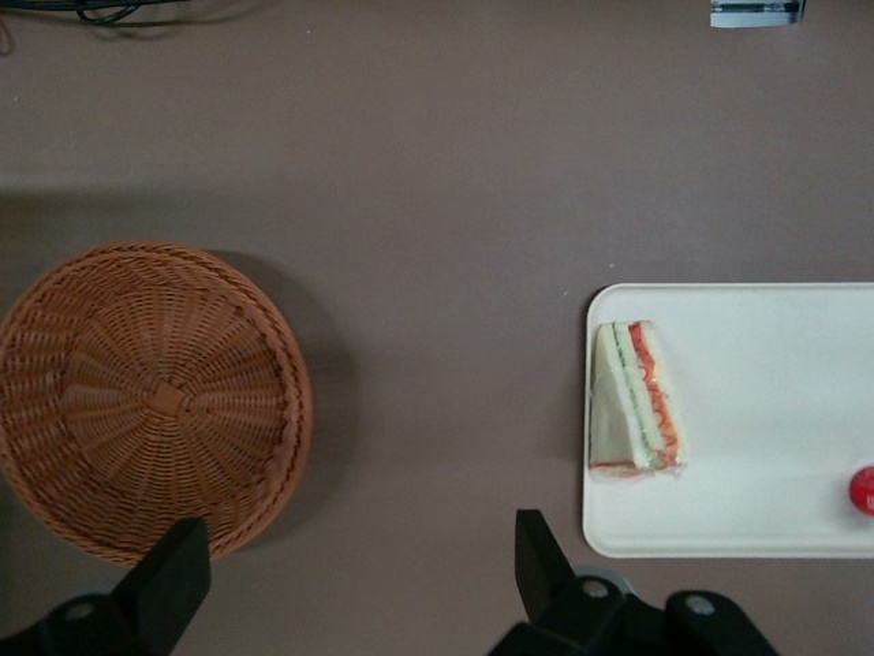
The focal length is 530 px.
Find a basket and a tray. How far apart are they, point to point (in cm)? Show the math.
Basket: pixel (156, 399), depth ≈ 50.7 cm
Tray: pixel (772, 361), depth ≈ 50.5 cm
Difference across the image ≈ 59.3 cm
Depth difference = 50.7 − 50.5 = 0.2 cm
Total distance = √(difference across the image² + depth difference²) = √(59.3² + 0.2²) = 59.3 cm
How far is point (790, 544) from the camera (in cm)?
51.7
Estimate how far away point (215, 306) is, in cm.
49.5
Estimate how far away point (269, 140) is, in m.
0.502
